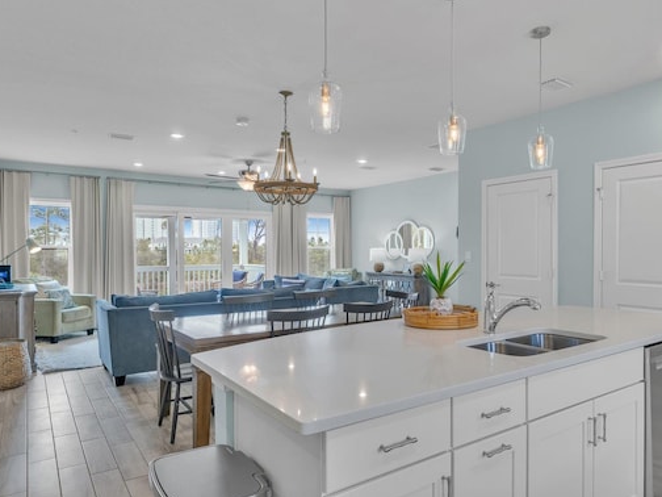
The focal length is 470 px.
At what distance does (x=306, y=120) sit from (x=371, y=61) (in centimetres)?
164

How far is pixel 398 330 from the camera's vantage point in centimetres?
232

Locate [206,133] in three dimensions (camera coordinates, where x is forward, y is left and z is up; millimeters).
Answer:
(5491, 1412, 1315)

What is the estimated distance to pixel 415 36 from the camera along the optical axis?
2926mm

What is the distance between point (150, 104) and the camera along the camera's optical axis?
14.4 ft

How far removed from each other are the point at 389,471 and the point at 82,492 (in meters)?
2.09

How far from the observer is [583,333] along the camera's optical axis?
7.27 ft

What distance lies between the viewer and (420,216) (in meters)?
8.49

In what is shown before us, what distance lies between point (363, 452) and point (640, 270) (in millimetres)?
3557

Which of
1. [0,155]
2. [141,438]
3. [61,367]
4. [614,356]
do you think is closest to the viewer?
[614,356]

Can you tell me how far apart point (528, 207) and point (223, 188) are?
6.01 metres

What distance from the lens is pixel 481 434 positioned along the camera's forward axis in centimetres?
147

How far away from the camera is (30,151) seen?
662 centimetres

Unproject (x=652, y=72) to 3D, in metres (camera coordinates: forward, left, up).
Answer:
(3.47, -2.46, 1.34)

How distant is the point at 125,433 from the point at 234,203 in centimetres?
620

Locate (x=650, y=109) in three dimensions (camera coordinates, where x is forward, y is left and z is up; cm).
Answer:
(368, -260, 113)

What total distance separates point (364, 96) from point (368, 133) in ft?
4.29

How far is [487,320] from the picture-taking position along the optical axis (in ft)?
7.45

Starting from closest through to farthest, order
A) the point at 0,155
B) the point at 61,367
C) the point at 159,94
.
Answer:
1. the point at 159,94
2. the point at 61,367
3. the point at 0,155

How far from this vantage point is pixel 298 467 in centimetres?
126

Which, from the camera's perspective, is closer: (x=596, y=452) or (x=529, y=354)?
(x=596, y=452)

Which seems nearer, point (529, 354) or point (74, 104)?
point (529, 354)
